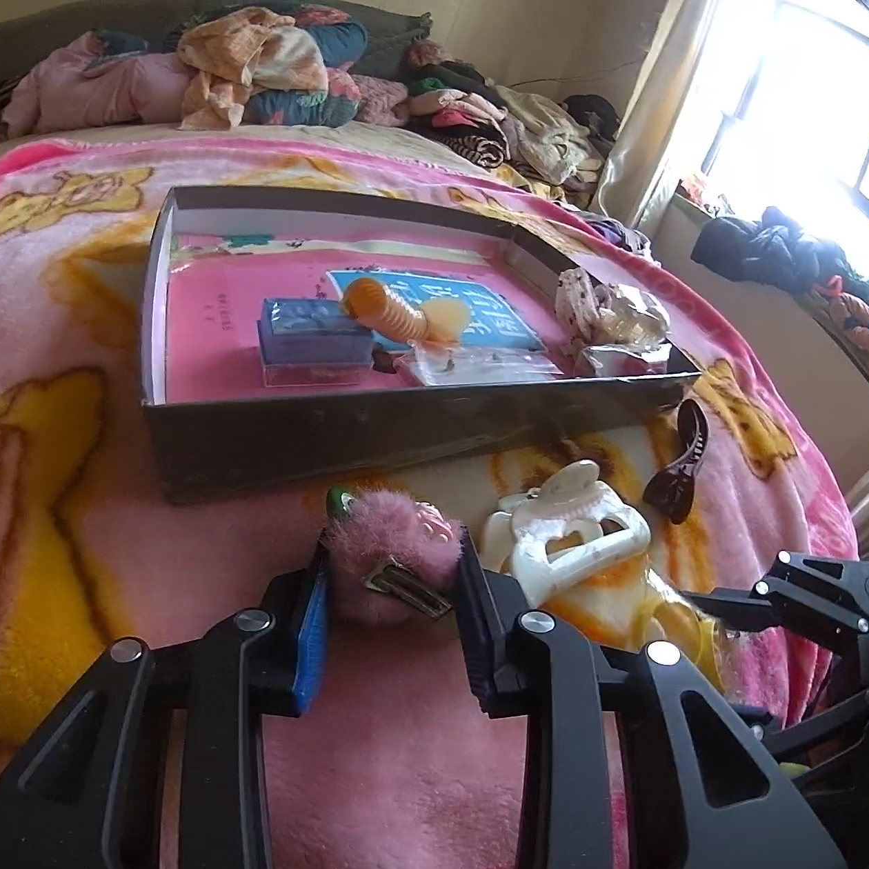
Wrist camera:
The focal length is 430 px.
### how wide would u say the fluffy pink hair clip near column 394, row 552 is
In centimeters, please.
About 3.2 centimeters

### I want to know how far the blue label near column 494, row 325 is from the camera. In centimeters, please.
About 24.8 centimeters

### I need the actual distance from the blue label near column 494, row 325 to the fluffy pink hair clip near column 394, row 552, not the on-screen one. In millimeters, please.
About 189 millimeters

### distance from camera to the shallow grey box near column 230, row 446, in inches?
About 4.2 inches

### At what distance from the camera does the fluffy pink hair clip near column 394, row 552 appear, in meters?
About 0.097 meters

